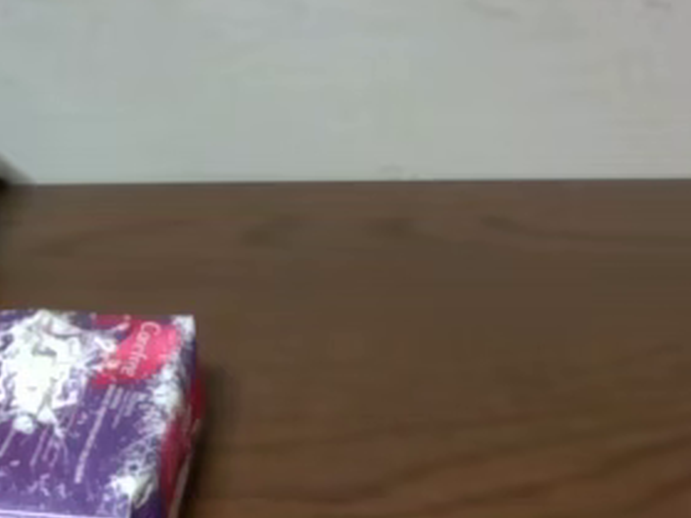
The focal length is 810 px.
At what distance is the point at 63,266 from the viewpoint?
1.587ft

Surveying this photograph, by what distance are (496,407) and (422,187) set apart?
25.7cm

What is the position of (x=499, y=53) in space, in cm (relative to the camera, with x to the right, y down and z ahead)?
(10.4, -14.1, 57.8)

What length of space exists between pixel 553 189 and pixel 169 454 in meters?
0.412

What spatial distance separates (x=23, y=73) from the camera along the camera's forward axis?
55.1cm

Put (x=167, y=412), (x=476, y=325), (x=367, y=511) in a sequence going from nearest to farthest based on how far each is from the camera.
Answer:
(x=167, y=412)
(x=367, y=511)
(x=476, y=325)

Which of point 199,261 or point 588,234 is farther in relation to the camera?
point 588,234

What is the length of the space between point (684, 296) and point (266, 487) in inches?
11.15

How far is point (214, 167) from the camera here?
0.597m

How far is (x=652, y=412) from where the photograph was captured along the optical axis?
0.384 meters

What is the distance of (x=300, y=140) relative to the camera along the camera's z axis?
59.4cm

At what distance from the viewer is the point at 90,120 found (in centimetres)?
57.1

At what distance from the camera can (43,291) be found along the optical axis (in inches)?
18.06

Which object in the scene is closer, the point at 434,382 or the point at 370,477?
the point at 370,477

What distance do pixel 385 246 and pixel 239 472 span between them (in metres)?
0.222

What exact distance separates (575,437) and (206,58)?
0.353 m

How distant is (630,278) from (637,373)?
9.9 cm

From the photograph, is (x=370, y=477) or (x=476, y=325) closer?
(x=370, y=477)

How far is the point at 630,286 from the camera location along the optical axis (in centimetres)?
49.1

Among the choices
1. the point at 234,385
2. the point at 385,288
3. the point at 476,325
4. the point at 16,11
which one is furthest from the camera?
the point at 16,11

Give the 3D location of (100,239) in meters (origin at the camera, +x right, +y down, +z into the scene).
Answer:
(-0.162, -0.013, 0.519)

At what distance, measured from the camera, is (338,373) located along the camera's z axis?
15.77 inches

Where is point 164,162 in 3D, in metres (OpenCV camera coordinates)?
(-0.135, -0.071, 0.591)
